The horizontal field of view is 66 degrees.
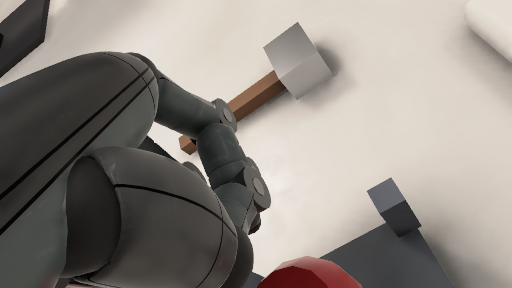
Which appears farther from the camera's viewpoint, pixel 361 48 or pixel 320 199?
pixel 361 48

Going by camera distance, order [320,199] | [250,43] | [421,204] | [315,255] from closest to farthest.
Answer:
[421,204]
[315,255]
[320,199]
[250,43]

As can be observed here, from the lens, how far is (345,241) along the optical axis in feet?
1.041

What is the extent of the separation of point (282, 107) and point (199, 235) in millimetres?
331

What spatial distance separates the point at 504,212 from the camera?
0.887 feet

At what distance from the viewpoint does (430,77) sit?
1.146 feet

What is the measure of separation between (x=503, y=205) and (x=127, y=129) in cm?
26.7

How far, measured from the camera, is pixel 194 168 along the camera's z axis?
19.2cm

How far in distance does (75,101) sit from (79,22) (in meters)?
0.860

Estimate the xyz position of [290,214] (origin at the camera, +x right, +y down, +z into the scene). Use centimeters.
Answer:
(3.1, 6.3, 35.5)

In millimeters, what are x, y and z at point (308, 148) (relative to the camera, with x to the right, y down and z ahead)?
(50, 4, 380)

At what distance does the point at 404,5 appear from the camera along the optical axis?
40.5 centimetres

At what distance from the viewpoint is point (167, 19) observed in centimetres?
65.1

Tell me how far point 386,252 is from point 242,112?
0.760ft

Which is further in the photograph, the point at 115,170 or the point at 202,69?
the point at 202,69

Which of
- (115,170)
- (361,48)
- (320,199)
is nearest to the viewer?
(115,170)

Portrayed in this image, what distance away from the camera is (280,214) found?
1.183ft

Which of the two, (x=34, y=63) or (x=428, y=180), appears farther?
(x=34, y=63)

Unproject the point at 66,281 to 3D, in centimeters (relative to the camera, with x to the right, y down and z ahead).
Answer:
(-6.6, 4.8, 13.8)

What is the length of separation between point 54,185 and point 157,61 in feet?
1.820

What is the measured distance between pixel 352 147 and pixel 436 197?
84 mm

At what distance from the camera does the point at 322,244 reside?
0.326 meters

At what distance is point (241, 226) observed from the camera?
0.137 meters
